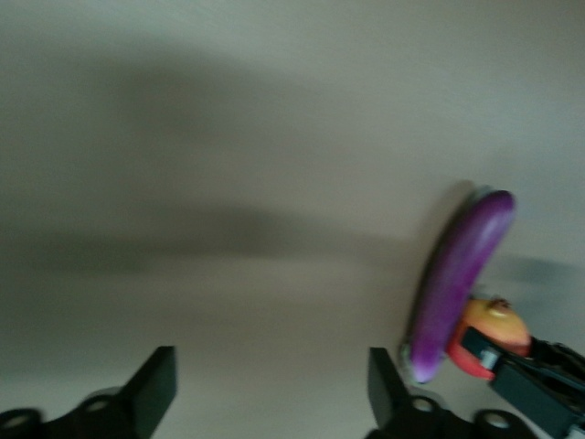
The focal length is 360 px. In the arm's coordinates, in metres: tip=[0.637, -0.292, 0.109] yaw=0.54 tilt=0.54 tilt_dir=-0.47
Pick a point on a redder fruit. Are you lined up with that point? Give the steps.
Redder fruit: at (492, 317)
Where the gripper would land: (232, 232)
Offset right in the image ≈ 0.232 m
Offset up in the image ≈ -0.119 m
Image right, in the arm's axes = (cos(yaw), sin(yaw)) = (cos(0.54), sin(0.54)) = (0.858, 0.514)
Image up, in the arm's axes = (-sin(yaw), cos(yaw)) = (-0.514, 0.858)
Move = offset right × image right + offset up × image up = 0.232 × (0.858, 0.514) + (-0.119) × (-0.514, 0.858) = (0.260, 0.017) m
New position = tip + move = (0.637, -0.292) + (0.260, 0.017) = (0.897, -0.275) m
Distance to move = √(0.260² + 0.017²) = 0.261 m
Lined up (within 0.02 m)? 0.261 ≥ 0.02, so no
